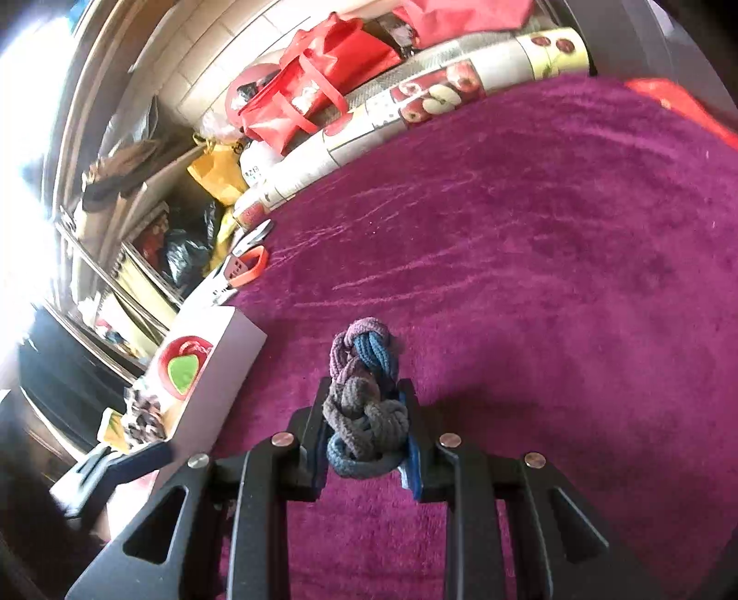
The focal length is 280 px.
Q1. Could you tell me how far apart pixel (135, 319) and pixel (269, 267) really are (millimeters)?
A1. 1364

Q2. Depth ordering question: pixel (208, 236) in front of pixel (269, 267) relative to the camera?
A2. no

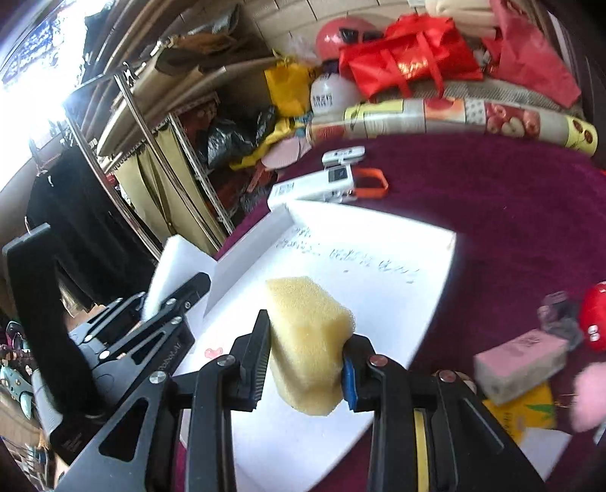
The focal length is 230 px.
Q3. Could you tell me how far apart pixel (279, 253) and pixel (379, 230) really are (millimeters)?
A3. 143

Q4. Depth ordering question: pixel (445, 102) in front of pixel (117, 160) relative to the camera?
A4. yes

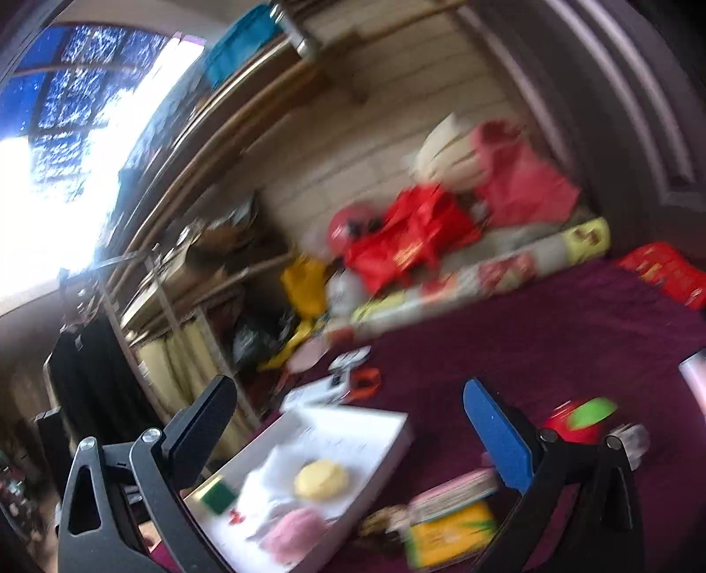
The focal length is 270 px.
Q5. Could you tell me how far apart pixel (355, 142) and pixel (210, 164) really are (millimeters)?
A5. 630

Q6. Depth ordering question: pixel (210, 164) in front of pixel (452, 342) relative to the camera?
A6. no

